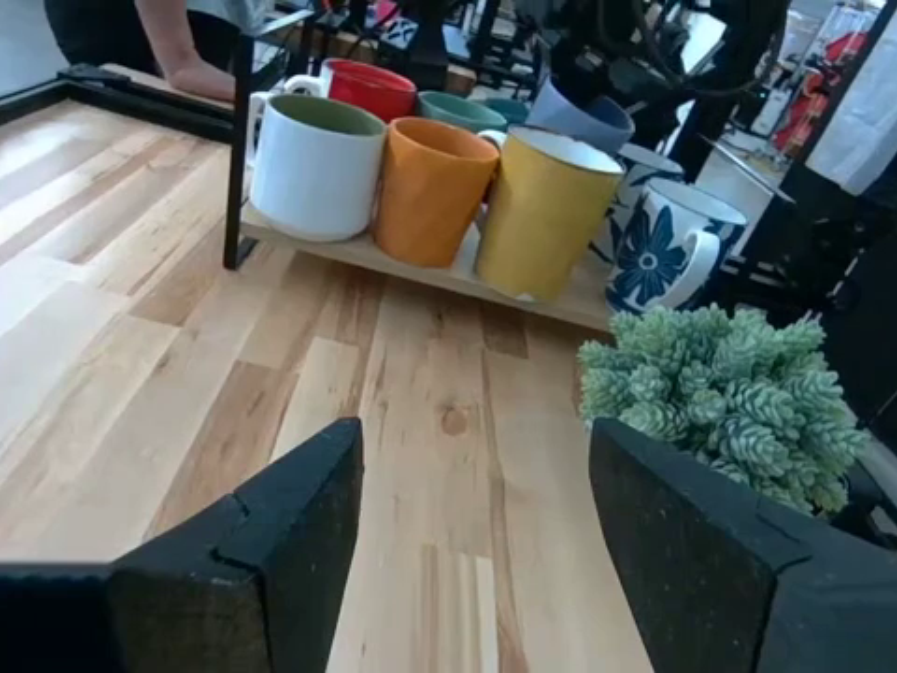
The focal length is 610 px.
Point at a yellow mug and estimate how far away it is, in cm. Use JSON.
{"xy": [561, 176], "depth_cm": 44.4}
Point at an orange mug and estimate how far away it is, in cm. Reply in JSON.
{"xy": [440, 159], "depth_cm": 44.0}
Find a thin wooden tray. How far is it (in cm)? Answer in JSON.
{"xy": [582, 309], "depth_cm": 51.9}
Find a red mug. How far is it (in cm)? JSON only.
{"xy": [354, 83], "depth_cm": 54.4}
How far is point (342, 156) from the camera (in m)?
0.44
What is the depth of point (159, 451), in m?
0.33
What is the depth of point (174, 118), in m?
0.73
